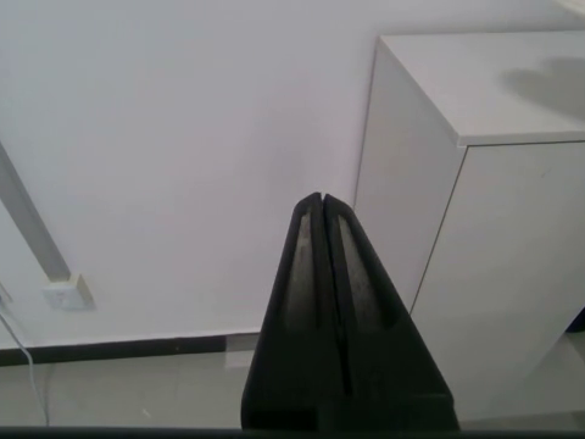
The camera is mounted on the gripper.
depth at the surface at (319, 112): 0.630 m
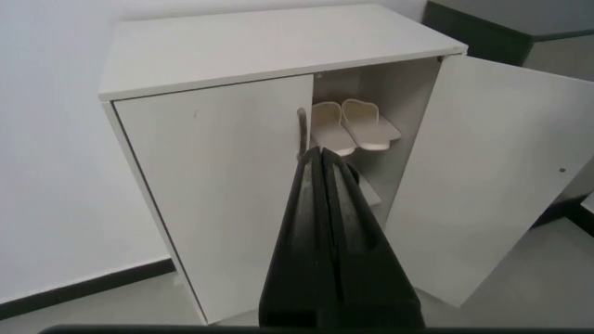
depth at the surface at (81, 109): 0.619 m
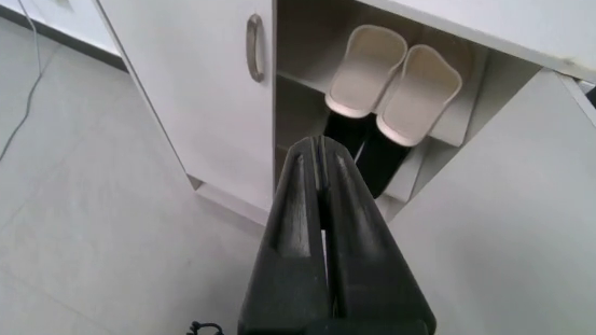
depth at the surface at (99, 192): 1.112 m
